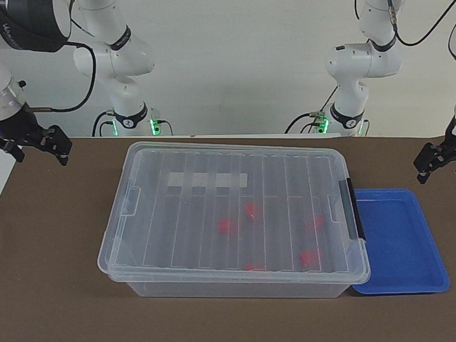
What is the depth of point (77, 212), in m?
1.050
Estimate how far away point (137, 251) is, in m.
0.780
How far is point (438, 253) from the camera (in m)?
0.966
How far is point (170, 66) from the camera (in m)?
1.693
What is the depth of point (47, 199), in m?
1.077
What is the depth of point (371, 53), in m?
1.110
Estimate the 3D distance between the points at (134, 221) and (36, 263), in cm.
34.6
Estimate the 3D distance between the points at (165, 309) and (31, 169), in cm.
67.7
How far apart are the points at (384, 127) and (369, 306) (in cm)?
146.2
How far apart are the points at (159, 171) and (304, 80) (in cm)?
115.7
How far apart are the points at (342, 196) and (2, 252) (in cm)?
93.0
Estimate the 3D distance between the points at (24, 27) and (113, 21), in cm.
56.7
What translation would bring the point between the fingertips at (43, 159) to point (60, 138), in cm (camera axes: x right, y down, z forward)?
7.0, -3.2, -6.7
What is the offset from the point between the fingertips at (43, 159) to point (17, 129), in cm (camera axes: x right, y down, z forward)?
3.1, -3.5, -13.1
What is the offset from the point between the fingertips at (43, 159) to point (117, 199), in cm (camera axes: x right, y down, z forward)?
11.3, 8.1, 12.1
